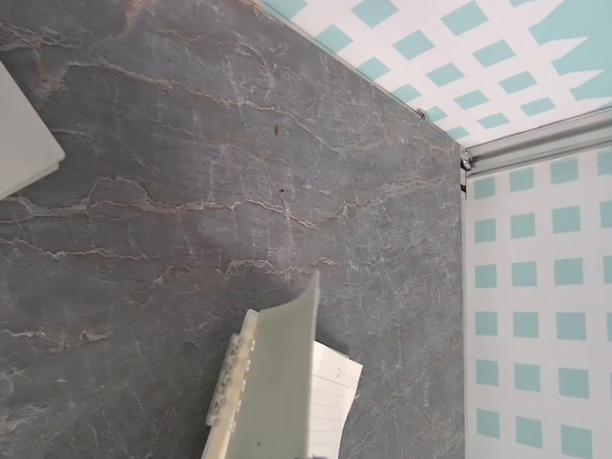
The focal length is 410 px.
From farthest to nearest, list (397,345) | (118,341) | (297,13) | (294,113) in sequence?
(397,345) > (297,13) > (294,113) > (118,341)

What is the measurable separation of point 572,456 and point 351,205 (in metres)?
0.377

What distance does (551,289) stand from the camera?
0.512 meters

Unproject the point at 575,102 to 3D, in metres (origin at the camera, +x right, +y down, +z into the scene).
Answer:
(0.300, -0.131, 0.479)

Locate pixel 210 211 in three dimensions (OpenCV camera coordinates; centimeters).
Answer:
(-6.3, -1.0, 26.9)

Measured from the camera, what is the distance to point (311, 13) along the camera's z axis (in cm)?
37.0

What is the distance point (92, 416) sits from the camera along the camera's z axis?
0.205 meters

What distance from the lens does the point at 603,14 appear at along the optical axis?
1.173 ft

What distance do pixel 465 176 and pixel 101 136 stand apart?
0.507 m

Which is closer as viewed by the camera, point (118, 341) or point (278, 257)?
point (118, 341)

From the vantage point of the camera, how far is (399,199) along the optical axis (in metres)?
0.425

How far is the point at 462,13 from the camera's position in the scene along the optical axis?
14.35 inches

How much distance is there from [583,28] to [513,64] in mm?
61

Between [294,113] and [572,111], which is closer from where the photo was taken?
[294,113]

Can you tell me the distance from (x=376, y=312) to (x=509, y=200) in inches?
12.15

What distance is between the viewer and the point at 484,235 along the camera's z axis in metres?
0.588

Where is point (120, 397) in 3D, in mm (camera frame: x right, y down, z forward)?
(-100, 85, 215)

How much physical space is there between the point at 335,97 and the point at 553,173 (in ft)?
1.100

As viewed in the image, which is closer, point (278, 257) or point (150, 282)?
point (150, 282)

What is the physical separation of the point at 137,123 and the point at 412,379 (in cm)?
32.8

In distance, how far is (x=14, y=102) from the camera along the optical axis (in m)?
0.197

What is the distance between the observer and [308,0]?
1.178 ft

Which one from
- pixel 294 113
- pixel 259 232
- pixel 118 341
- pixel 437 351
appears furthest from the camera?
pixel 437 351
